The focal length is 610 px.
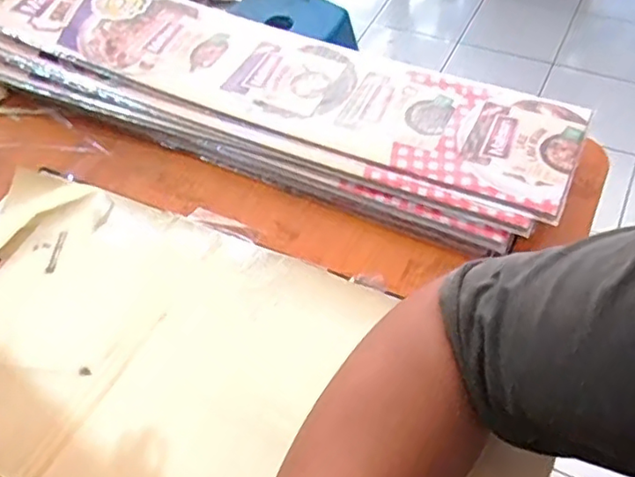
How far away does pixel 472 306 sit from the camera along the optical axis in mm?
305

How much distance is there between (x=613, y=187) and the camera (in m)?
1.642

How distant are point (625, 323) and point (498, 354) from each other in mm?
63

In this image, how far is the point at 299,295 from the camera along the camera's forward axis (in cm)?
44.5

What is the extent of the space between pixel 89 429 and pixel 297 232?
20.2 centimetres

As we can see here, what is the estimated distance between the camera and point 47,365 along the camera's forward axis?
1.398ft

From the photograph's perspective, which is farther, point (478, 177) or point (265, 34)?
point (265, 34)

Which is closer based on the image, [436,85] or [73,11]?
[436,85]

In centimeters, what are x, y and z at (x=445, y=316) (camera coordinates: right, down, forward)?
(6.6, 4.0, 31.4)

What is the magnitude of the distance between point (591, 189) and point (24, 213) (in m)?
0.464

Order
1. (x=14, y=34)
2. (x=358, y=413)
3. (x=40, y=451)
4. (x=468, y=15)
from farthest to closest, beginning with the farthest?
1. (x=468, y=15)
2. (x=14, y=34)
3. (x=40, y=451)
4. (x=358, y=413)

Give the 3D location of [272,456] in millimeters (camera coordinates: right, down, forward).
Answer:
(-28, 135, 380)

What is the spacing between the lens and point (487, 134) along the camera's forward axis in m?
0.488

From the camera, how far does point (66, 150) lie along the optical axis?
56.4 cm

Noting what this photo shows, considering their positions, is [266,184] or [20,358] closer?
[20,358]

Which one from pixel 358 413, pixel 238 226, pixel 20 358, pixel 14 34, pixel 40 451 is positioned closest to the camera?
pixel 358 413

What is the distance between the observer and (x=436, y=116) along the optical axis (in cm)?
50.6

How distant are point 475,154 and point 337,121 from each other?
11.4 cm

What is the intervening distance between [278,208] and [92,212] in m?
0.149

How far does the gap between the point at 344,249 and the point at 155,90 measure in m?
0.221

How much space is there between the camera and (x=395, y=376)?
30.1cm

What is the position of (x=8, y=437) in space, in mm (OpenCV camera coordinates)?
(-195, 126, 393)

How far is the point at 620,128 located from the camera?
1.593 m
